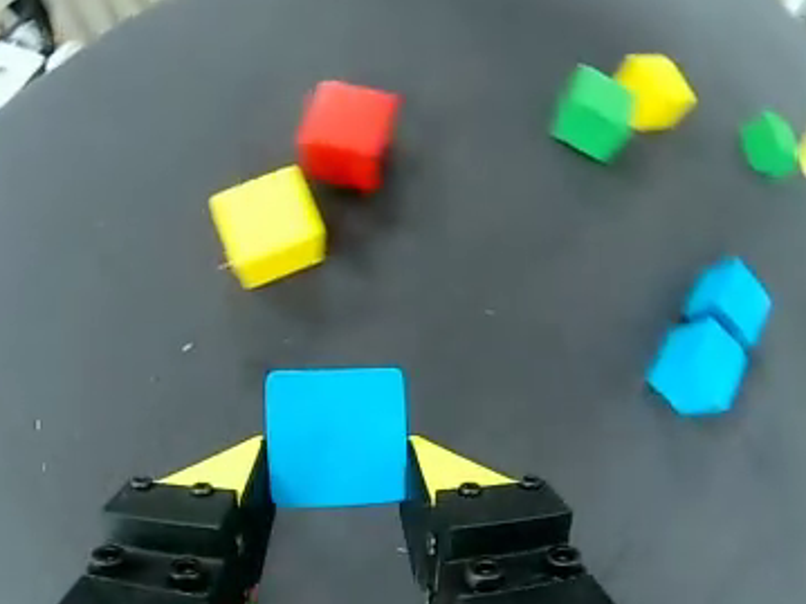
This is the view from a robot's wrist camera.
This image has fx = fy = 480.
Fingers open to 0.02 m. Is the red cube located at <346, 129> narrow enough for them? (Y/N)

N

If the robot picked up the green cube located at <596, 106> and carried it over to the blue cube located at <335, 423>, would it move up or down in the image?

down

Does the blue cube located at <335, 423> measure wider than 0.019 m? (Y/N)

Y

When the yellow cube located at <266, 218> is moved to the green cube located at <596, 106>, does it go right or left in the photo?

right

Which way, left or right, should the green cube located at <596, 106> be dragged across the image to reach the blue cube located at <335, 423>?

left

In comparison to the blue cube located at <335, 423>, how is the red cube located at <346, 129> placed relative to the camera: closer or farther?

farther

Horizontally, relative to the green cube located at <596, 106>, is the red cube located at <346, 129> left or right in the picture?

left

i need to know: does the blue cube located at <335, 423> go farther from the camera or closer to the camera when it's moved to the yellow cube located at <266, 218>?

farther

